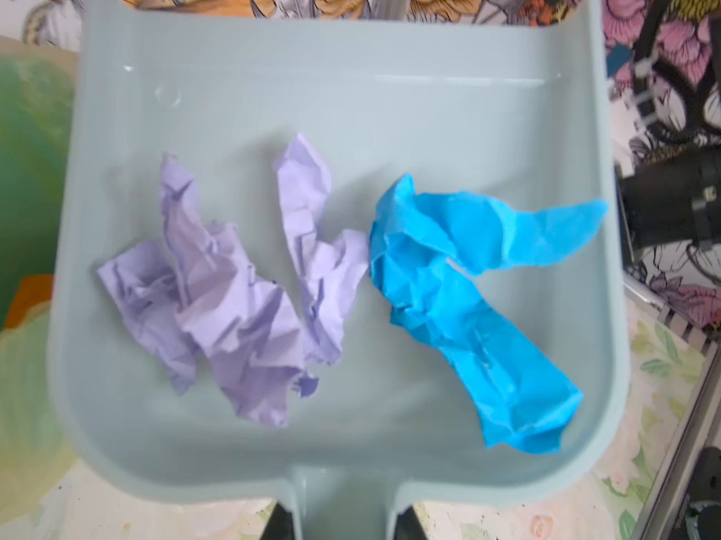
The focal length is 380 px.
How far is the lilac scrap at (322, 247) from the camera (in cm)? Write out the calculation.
Actual size ≈ 2.4 cm
Edge pixels: (290, 254), (367, 239)
Size in the image = √((367 - 290)² + (254 - 239)²) = 78 px
Depth = focal length · actual size / size in the image = 380 · 2.4 / 78 = 11.7 cm
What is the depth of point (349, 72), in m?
0.120
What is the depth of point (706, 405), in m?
0.506
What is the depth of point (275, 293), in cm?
10.5
